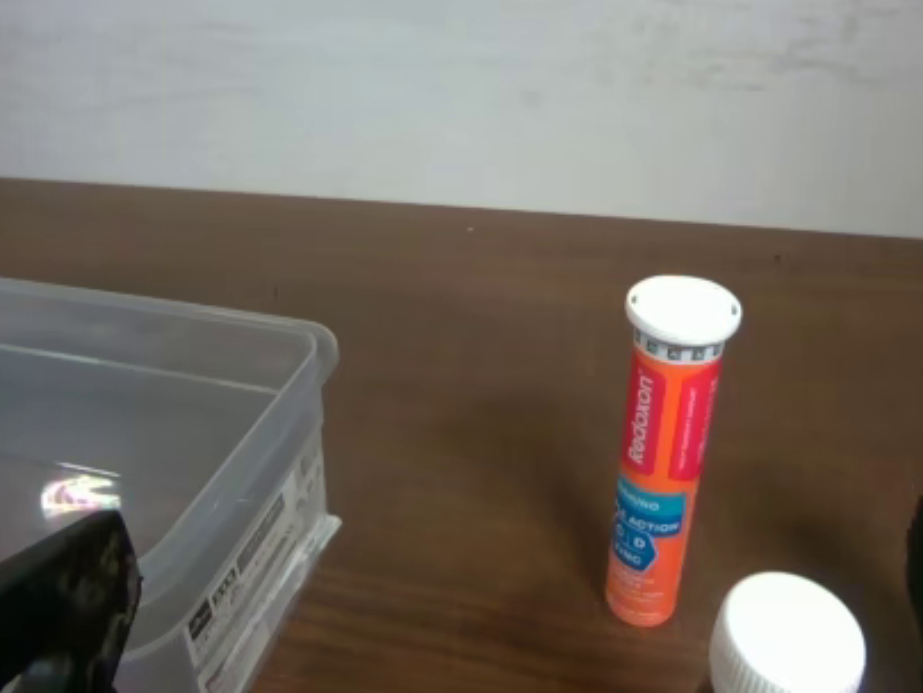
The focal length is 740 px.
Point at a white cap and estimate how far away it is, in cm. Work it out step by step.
Pixel: (785, 634)
Endpoints: (714, 632), (860, 632)
Span in the image = 860 - 714 = 146 px
Actual span ≈ 3.0 cm
Distance = focal length × actual span / span in the image = 740 × 3.0 / 146 = 15.2 cm
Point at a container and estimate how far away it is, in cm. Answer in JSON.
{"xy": [684, 313], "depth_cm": 22.0}
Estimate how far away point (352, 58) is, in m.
0.58
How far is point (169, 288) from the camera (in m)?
0.51
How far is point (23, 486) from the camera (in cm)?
34.2
